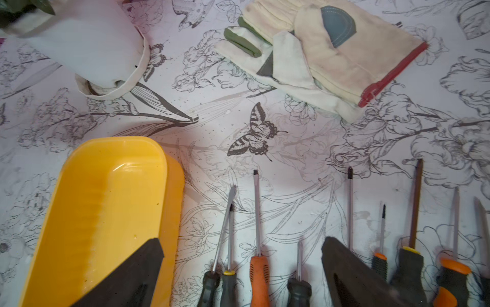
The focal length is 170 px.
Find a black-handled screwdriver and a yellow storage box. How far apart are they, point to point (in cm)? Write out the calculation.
Black-handled screwdriver: at (298, 287), depth ≈ 18.0 cm
Yellow storage box: at (116, 204), depth ≈ 27.5 cm
Gap across the image ≈ 26.5 cm
Depth gap = 27.5 − 18.0 = 9.5 cm
Total distance = √(gap across the image² + depth gap²) = √(26.5² + 9.5²) = 28.2 cm
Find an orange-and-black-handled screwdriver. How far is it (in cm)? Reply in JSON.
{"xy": [380, 260], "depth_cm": 18.2}
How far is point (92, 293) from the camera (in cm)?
6.1
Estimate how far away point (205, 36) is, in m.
0.334
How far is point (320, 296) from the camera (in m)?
0.193
